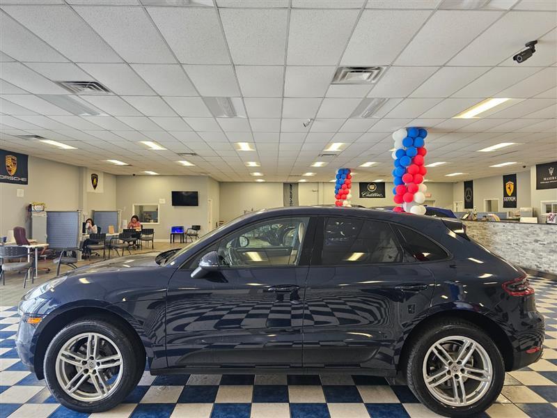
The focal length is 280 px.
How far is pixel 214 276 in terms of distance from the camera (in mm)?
1795

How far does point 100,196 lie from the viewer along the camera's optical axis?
12812 millimetres

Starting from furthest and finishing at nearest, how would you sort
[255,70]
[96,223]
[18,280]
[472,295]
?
[96,223] > [18,280] > [255,70] > [472,295]

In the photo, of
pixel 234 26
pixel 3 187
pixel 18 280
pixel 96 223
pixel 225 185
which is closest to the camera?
pixel 234 26

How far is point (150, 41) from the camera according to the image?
112 inches

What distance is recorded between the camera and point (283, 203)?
17594 millimetres

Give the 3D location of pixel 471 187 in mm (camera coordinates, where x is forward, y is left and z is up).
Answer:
(17000, -11737, 1290)

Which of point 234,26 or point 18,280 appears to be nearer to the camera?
point 234,26

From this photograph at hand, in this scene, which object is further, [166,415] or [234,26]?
[234,26]

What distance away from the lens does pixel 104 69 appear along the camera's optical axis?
3.43 m

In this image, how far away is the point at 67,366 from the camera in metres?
1.83

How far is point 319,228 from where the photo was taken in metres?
1.93

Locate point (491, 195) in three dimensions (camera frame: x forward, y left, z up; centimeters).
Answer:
(1548, -1176, 75)

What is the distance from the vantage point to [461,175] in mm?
14125

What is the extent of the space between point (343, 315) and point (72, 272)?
194cm

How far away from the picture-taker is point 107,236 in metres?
9.27

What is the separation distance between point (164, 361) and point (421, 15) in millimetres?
3398

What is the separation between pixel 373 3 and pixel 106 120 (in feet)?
16.9

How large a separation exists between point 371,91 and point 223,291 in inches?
142

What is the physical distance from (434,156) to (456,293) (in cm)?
846

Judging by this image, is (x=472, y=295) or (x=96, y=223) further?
(x=96, y=223)

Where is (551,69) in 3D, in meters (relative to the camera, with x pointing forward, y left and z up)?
(3.41, -3.32, 1.70)

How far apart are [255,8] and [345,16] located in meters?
0.80
